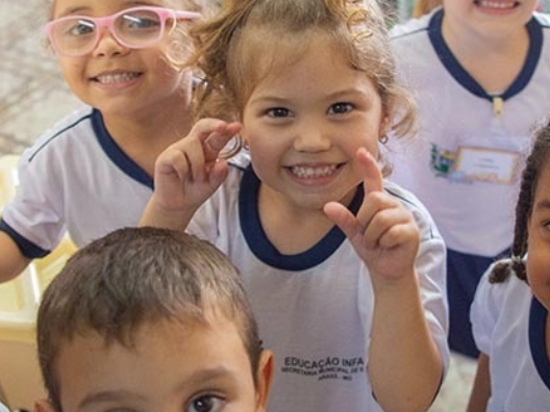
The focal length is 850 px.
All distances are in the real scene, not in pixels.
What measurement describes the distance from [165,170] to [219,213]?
0.47 ft

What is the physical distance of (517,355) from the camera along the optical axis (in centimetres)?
125

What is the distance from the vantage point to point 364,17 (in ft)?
3.85

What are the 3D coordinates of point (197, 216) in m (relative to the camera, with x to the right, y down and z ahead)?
(-0.12, 0.02, 1.30)

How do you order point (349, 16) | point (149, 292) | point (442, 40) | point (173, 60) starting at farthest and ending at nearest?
point (442, 40) > point (173, 60) > point (349, 16) > point (149, 292)

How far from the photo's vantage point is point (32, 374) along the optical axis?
1932mm

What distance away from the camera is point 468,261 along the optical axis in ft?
6.31

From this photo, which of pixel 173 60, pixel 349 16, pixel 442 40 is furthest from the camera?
pixel 442 40

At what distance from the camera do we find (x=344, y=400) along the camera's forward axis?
1.31 metres

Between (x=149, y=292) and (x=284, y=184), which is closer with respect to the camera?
(x=149, y=292)

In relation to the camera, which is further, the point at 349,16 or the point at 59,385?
the point at 349,16

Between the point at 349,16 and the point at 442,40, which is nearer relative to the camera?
the point at 349,16

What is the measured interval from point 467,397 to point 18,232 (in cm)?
128

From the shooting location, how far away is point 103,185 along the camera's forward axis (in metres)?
1.51

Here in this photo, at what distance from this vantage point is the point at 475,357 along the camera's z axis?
2.25 metres

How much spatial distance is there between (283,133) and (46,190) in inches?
21.8

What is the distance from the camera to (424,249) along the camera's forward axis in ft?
3.92

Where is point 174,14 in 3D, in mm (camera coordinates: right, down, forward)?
(-167, -322, 1438)

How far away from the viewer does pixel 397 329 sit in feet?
3.60

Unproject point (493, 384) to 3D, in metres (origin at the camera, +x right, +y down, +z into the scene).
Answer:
(0.35, 0.28, 1.35)

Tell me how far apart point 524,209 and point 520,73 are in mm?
619

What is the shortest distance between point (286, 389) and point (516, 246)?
0.42 m

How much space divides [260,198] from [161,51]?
0.33m
